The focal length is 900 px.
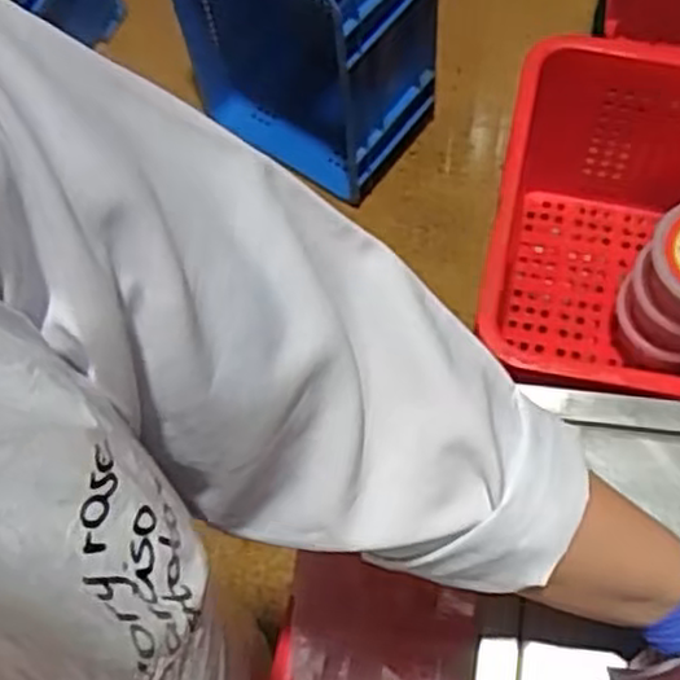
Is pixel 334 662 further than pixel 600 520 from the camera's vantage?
Yes

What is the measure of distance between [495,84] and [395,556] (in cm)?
145.6

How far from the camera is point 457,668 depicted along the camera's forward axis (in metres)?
0.856

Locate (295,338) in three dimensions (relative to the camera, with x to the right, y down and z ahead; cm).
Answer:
(-1.5, 0.0, 34.0)

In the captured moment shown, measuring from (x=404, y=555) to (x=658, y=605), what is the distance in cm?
14.8

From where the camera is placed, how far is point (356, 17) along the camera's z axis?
4.246 feet

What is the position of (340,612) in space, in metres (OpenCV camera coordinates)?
(0.002, 0.217, 0.714)

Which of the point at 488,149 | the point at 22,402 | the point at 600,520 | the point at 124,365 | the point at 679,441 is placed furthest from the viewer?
the point at 488,149

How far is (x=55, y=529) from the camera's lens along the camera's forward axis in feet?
0.767

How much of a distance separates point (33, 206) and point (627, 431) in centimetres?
50.5

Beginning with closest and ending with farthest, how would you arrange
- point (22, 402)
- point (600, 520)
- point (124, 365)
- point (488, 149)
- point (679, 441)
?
point (22, 402) < point (124, 365) < point (600, 520) < point (679, 441) < point (488, 149)

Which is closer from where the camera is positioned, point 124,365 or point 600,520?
point 124,365

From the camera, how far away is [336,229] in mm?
369

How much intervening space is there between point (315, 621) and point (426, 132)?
1279mm

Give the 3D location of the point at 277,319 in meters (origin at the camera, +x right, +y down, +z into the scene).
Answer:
(-0.022, -0.007, 0.333)

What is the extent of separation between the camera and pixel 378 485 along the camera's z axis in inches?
15.73

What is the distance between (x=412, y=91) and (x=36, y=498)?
1482 millimetres

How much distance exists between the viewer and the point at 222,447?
0.344m

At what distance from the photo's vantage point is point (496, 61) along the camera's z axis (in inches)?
67.59

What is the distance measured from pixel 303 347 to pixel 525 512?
0.479ft

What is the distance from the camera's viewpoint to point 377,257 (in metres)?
0.382

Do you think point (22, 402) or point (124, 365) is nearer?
point (22, 402)

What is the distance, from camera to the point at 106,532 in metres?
0.250
